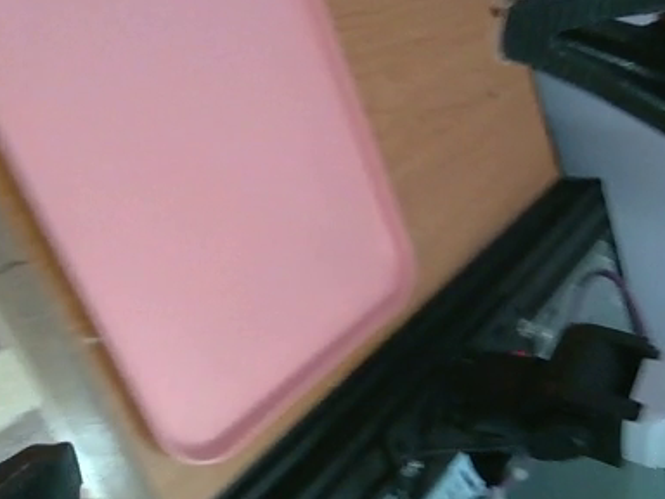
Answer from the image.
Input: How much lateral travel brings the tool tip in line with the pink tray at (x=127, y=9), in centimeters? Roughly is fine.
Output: left: 13
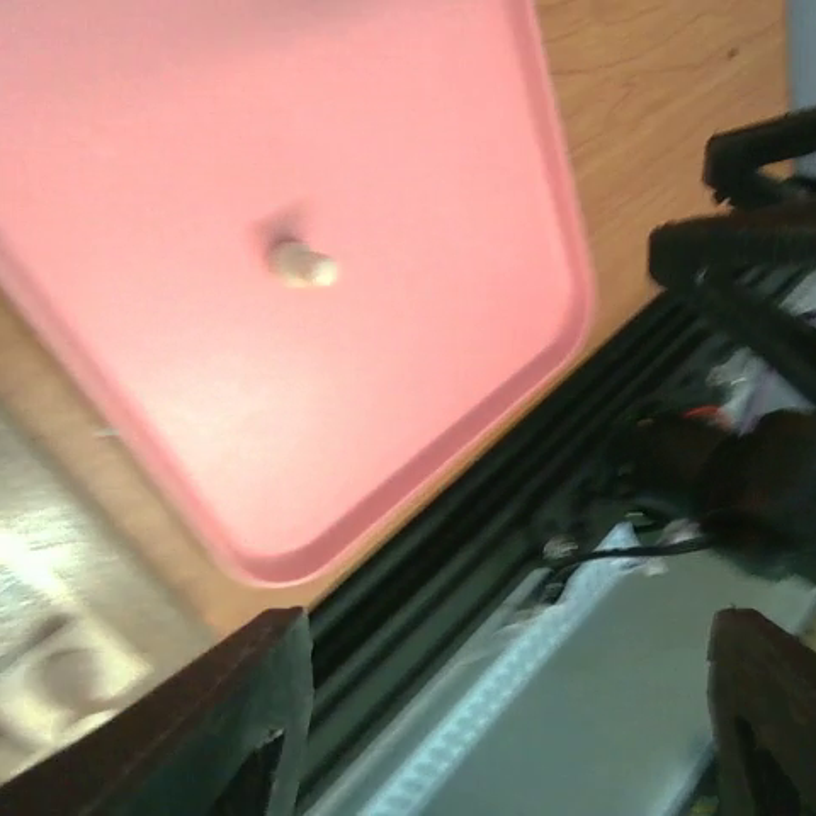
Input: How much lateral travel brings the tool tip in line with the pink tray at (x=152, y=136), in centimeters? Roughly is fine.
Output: left: 11
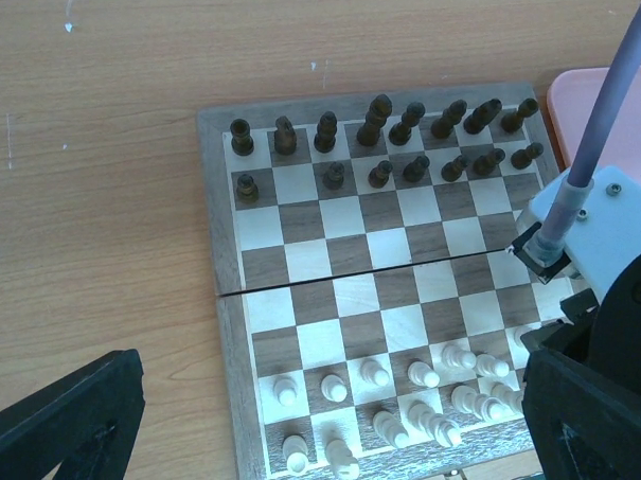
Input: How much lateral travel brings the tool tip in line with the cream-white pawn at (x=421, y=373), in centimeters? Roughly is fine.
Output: right: 6
